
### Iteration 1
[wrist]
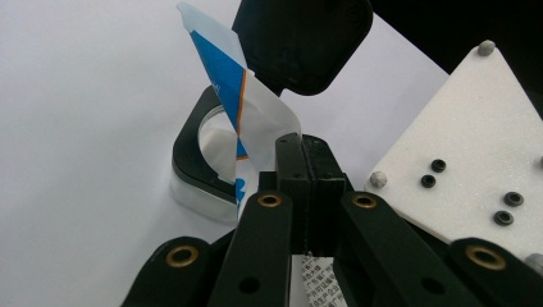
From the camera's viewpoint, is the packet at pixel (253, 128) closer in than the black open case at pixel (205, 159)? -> yes
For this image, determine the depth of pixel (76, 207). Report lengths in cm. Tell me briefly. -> The z-distance from the camera to pixel (76, 207) is 20.2cm.

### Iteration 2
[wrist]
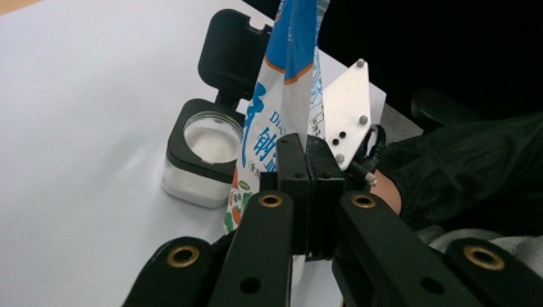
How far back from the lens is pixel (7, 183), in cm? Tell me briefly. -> The camera is separated from pixel (7, 183) by 24.2cm.
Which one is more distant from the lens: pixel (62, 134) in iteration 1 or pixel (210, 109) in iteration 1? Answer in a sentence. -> Comparing how far pixel (62, 134) in iteration 1 and pixel (210, 109) in iteration 1 are from the camera, the farther is pixel (62, 134) in iteration 1.
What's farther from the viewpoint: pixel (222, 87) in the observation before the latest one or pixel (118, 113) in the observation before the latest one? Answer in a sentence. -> From the camera's viewpoint, the farther of pixel (222, 87) in the observation before the latest one and pixel (118, 113) in the observation before the latest one is pixel (118, 113) in the observation before the latest one.
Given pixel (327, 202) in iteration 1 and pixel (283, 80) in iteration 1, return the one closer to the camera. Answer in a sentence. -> Measured from the camera, the closer of pixel (327, 202) in iteration 1 and pixel (283, 80) in iteration 1 is pixel (327, 202) in iteration 1.
